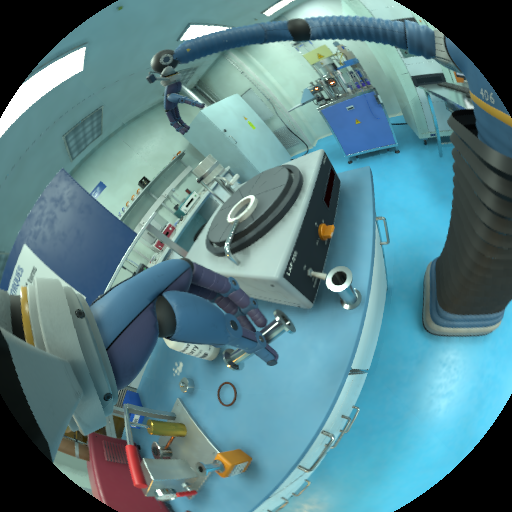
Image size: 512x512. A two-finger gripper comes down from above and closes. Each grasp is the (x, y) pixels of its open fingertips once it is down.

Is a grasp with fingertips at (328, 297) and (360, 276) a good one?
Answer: Yes

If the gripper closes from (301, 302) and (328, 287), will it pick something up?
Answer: No

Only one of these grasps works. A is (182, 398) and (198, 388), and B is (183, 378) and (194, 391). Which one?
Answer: B

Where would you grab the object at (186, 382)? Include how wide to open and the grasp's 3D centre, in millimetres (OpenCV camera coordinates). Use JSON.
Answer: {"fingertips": [[187, 396], [189, 375]], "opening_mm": 66, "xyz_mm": [-188, 362, 370]}

